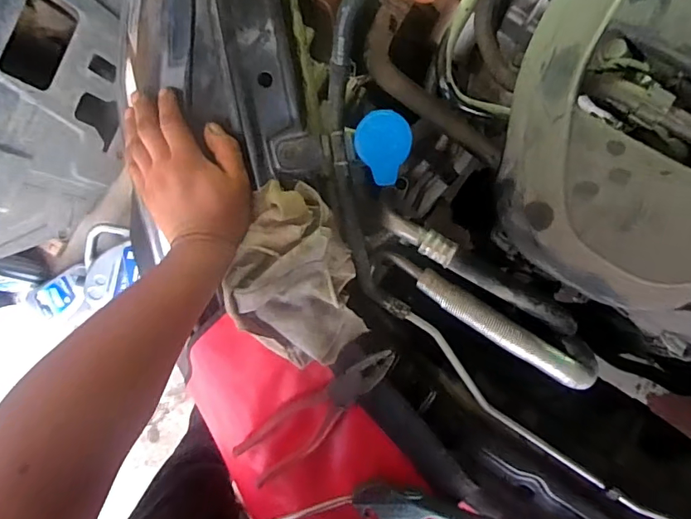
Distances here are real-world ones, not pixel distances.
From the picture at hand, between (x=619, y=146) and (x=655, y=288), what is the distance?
112 mm

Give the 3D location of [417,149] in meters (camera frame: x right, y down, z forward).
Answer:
(0.089, -0.137, 0.602)

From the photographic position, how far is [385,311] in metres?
0.492

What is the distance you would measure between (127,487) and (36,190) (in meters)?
0.871

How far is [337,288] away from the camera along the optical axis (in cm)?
46.3

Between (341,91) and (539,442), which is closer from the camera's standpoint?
(341,91)

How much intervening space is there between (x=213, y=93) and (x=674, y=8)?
35.7cm

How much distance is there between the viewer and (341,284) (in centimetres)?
46.4

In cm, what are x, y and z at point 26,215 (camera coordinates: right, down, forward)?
(-79.0, -11.0, 120.0)

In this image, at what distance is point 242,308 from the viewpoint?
1.459ft

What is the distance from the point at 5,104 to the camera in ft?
3.344

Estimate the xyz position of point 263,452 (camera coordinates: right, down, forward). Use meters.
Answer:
(-0.086, 0.204, 0.512)

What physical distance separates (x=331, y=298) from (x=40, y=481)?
10.14 inches

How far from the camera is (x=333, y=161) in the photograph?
437 millimetres

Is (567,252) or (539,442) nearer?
(567,252)

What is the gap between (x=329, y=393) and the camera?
0.476 meters

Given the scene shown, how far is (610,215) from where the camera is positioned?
1.153 ft

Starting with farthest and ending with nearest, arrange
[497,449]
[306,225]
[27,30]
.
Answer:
[27,30], [497,449], [306,225]

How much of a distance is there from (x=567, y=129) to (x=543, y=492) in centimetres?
35.2

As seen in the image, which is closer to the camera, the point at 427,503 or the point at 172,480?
the point at 427,503

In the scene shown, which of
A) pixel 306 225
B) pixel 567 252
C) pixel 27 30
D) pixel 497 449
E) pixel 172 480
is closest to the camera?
pixel 567 252

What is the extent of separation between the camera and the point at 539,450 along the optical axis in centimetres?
49.7

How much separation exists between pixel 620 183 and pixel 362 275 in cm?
23.1
